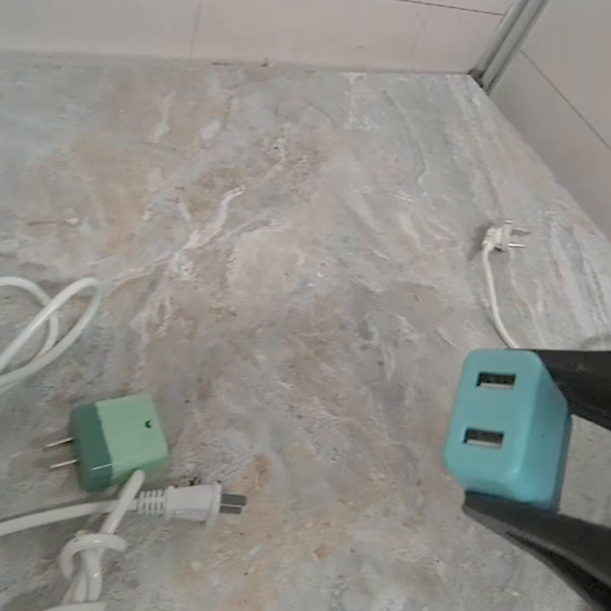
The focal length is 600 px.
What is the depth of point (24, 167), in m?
0.449
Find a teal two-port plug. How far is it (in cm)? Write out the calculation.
Location: (505, 434)
Edge pixels: (452, 413), (569, 436)
Size in pixels = sqrt((569 - 452)^2 + (436 - 413)^2) = 119 px
Physical size: about 3.8 cm
Depth = focal length * physical size / size in pixels = 600 * 3.8 / 119 = 19.2 cm
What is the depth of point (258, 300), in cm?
46.6
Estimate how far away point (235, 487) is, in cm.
37.4
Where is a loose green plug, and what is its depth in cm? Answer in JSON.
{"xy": [119, 443], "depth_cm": 33.3}
